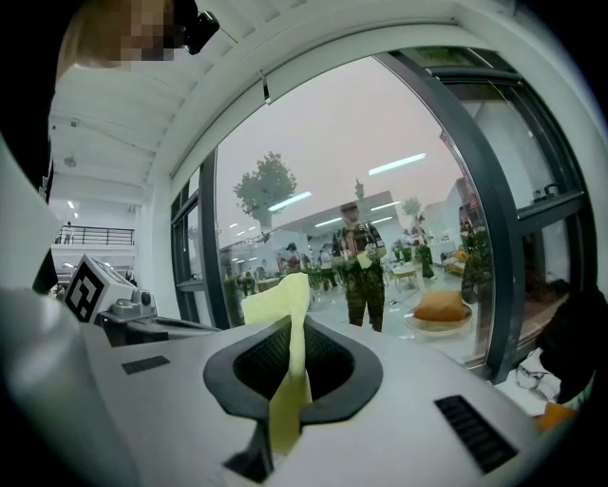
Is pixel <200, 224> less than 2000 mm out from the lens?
yes
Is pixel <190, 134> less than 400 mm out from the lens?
no
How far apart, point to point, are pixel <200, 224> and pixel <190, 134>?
about 1.106 m
